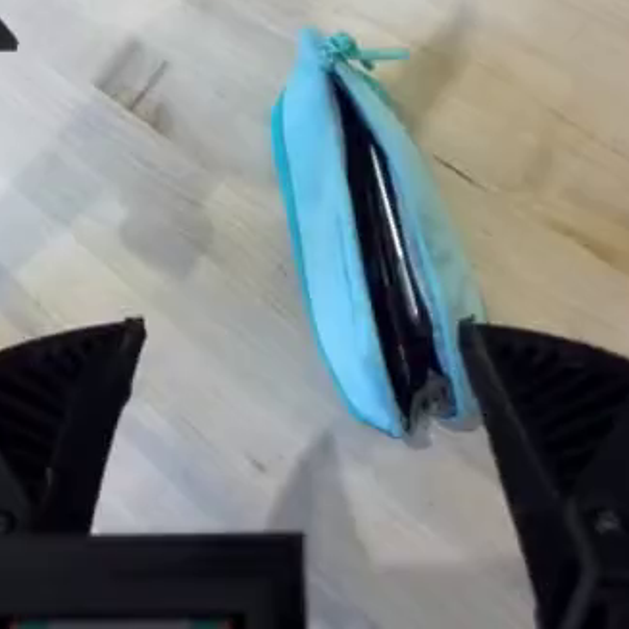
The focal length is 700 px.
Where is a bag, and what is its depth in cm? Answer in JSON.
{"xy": [391, 291], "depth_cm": 36.2}
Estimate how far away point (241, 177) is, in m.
0.458
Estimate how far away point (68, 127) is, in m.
0.497
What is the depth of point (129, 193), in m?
0.470
